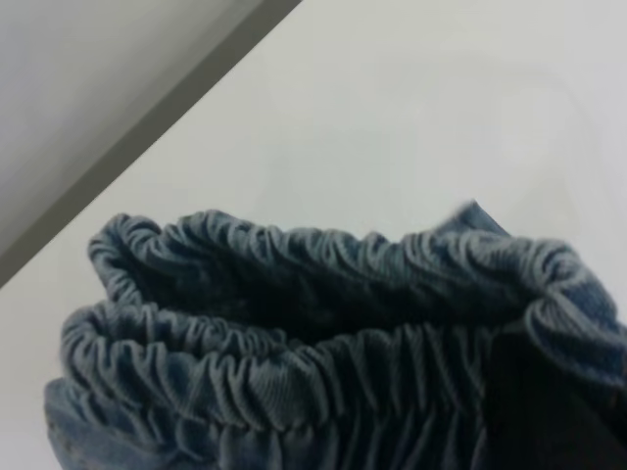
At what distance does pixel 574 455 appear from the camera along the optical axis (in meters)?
0.084

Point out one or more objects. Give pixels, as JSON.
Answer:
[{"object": "gathered waistband", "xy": [313, 343]}]

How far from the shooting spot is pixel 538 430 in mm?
90

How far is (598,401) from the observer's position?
100 mm

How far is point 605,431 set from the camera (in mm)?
92

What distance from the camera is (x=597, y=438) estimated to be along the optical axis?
8.9 centimetres

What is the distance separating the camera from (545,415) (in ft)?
0.310

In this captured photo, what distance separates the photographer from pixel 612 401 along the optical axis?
3.88 inches
